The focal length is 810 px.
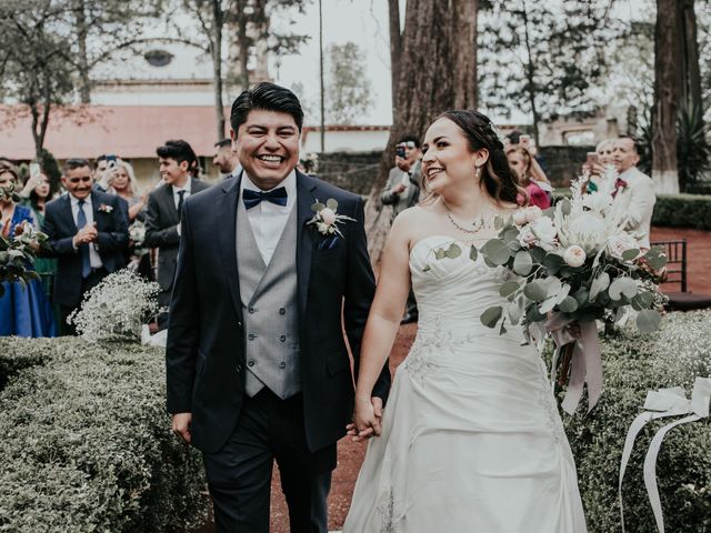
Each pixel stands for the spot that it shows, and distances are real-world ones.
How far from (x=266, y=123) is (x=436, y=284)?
95 centimetres

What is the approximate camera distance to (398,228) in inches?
135

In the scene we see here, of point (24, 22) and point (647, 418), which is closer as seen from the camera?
point (647, 418)

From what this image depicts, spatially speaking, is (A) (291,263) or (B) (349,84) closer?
(A) (291,263)

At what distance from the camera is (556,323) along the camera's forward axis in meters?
3.04

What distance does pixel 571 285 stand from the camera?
2.95 meters

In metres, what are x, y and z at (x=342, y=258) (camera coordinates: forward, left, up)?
(3.12, 0.05, 0.03)

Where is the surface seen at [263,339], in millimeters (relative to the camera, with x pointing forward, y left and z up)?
(3002, 340, -270)

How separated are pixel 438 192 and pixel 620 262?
0.84 metres

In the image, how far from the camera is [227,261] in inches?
116

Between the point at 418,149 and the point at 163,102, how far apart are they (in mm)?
39438

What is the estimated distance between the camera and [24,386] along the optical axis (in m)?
4.23

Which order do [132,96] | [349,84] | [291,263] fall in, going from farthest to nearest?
[349,84]
[132,96]
[291,263]

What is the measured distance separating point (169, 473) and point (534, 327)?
2.06 metres

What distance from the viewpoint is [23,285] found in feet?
14.5

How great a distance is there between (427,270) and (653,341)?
7.30ft

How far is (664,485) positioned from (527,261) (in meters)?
1.10

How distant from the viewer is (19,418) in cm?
365

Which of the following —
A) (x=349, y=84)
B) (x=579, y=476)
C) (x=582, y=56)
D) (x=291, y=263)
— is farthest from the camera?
(x=349, y=84)

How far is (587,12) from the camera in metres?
28.0

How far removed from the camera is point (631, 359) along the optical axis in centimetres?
447

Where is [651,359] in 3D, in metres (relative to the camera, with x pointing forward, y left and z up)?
(4.43, -1.62, -0.51)

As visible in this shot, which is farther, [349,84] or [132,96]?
[349,84]
